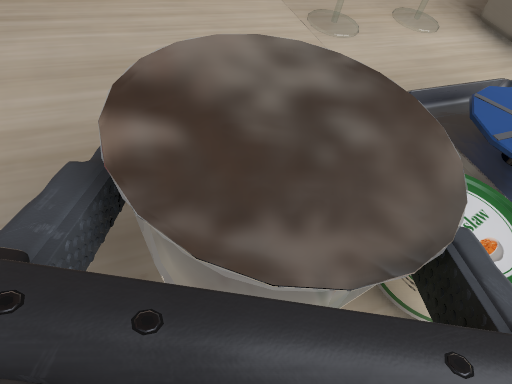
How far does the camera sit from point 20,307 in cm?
5.6

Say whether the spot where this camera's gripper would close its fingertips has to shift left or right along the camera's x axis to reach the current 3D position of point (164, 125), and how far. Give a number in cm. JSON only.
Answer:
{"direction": "left", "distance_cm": 3.2}

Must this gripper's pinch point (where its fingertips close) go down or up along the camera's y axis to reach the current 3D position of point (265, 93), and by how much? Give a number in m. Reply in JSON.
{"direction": "up", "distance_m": 0.028}

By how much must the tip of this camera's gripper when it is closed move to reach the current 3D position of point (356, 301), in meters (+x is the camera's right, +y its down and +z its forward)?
(0.056, 0.073, 0.080)

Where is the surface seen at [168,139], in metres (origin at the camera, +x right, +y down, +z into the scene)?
(-0.024, -0.015, 0.106)

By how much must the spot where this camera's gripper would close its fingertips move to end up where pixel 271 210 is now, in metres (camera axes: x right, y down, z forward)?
(-0.002, 0.010, -0.057)

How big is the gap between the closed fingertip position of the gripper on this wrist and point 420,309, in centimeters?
13.6

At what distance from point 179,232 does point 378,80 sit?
104 millimetres

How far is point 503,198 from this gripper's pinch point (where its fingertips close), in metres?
0.179

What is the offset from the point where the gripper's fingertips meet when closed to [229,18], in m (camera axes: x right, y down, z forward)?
(-0.037, -0.197, 0.291)

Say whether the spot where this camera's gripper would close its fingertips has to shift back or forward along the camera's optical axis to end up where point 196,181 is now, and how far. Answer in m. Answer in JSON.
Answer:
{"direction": "back", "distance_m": 0.055}

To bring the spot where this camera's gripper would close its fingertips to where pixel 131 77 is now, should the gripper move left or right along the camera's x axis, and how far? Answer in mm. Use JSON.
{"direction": "left", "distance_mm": 46}

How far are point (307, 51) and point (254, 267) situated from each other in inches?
4.05

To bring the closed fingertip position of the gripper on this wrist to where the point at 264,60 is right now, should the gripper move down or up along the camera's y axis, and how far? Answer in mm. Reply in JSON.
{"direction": "up", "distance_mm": 44}

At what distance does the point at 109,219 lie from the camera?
0.121 metres

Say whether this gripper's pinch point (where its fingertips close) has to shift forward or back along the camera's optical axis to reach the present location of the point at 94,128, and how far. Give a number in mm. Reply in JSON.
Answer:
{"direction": "forward", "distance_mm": 137}

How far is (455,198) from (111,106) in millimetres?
104

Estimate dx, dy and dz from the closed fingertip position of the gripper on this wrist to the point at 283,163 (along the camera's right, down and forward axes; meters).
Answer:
(0.002, -0.002, -0.045)

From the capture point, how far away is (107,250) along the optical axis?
22.6cm

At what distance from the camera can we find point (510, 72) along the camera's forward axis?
0.481 meters
